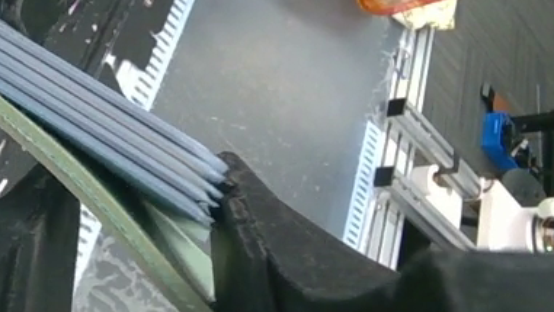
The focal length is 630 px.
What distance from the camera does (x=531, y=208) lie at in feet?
3.85

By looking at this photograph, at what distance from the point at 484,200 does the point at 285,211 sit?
1.06 meters

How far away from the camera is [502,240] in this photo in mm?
1086

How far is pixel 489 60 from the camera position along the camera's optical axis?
150.67 inches

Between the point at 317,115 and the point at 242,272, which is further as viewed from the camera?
the point at 317,115

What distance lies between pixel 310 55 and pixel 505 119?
319.5 centimetres

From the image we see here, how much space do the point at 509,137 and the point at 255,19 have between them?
332.6 cm

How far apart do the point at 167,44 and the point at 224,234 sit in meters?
0.54

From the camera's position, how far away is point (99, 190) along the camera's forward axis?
114 millimetres

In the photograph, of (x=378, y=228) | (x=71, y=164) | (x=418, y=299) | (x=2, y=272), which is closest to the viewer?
(x=418, y=299)

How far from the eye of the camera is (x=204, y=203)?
0.12m

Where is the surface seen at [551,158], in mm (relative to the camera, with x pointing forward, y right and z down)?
(4300, 1660, -3)

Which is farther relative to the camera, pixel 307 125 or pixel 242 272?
pixel 307 125

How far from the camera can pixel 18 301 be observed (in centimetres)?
8.0

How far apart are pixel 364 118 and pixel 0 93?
2.666 feet

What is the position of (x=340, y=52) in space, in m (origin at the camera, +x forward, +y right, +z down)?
(0.879, 0.084, -0.142)

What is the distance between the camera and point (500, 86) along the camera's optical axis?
154.19 inches

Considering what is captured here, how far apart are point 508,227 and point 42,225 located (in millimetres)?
1077

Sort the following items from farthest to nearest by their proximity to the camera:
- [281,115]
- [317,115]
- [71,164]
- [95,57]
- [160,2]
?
[317,115] > [281,115] > [160,2] > [95,57] > [71,164]

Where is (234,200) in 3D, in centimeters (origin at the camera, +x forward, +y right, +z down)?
(10.9, -0.8, 0.8)

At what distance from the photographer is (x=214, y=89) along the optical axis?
675 mm

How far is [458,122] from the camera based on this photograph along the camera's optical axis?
11.172 feet

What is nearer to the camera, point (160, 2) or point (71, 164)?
point (71, 164)
